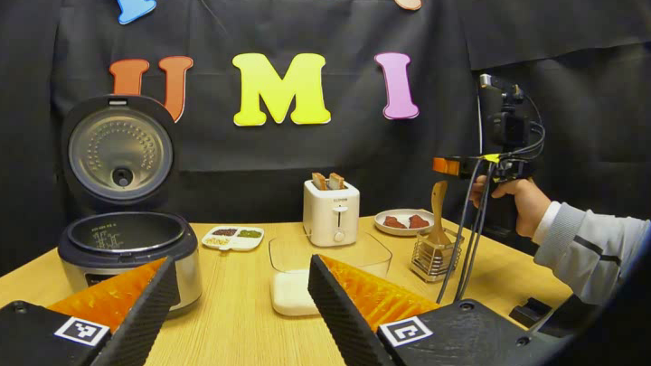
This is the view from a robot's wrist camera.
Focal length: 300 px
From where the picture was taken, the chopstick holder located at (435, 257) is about 516 millimetres away.
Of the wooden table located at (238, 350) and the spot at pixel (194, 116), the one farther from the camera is the spot at pixel (194, 116).
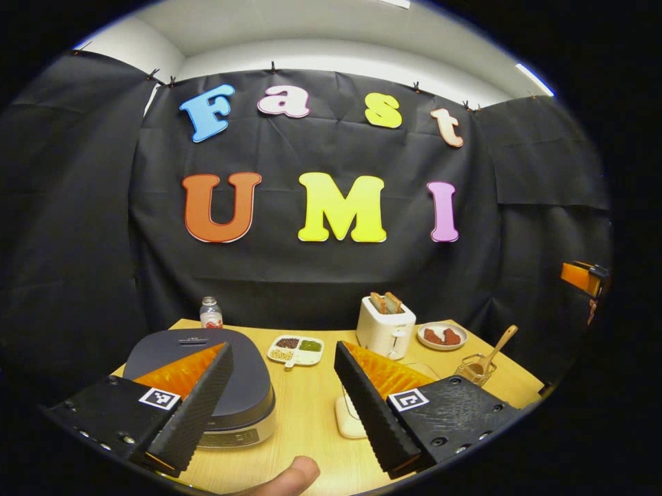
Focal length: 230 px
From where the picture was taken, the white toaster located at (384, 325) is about 490 millimetres away.
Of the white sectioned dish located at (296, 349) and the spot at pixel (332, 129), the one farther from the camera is the spot at pixel (332, 129).
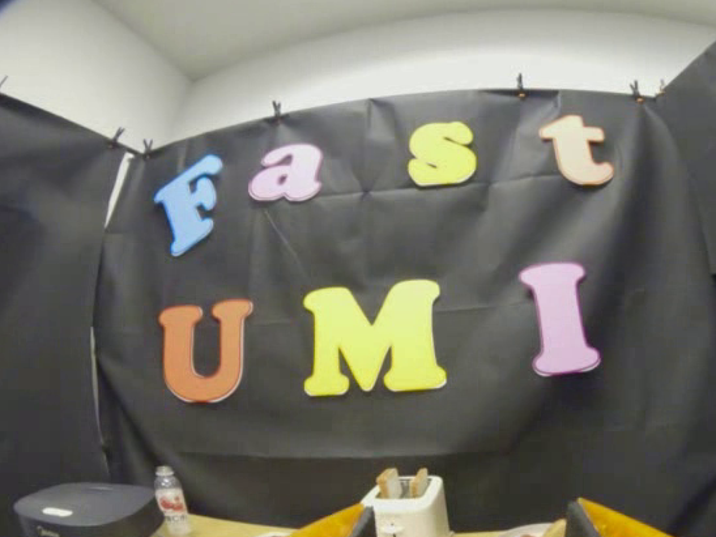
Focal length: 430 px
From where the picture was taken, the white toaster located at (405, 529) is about 557 millimetres away.
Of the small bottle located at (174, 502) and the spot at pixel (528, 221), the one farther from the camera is the spot at pixel (528, 221).
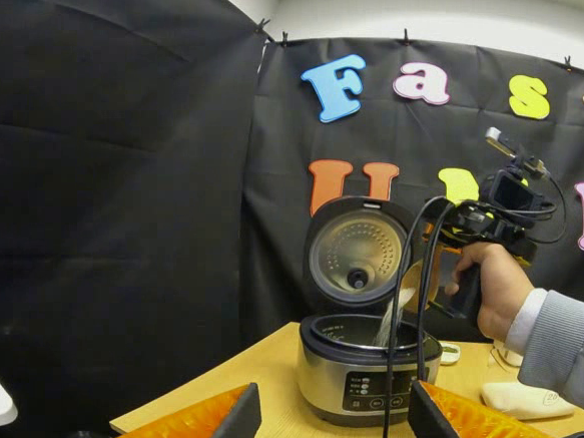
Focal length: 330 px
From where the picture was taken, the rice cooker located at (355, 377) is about 354 millimetres away.
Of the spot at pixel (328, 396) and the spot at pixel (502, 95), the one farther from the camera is the spot at pixel (502, 95).
